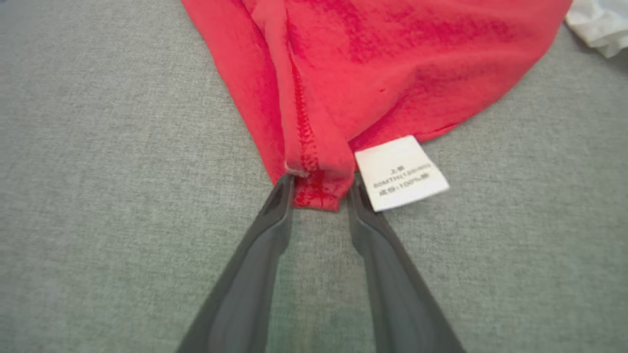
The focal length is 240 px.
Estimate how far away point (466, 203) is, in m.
0.099
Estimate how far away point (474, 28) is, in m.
0.117
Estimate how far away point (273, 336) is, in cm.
8.5
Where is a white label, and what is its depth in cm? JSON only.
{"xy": [399, 171], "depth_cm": 9.4}
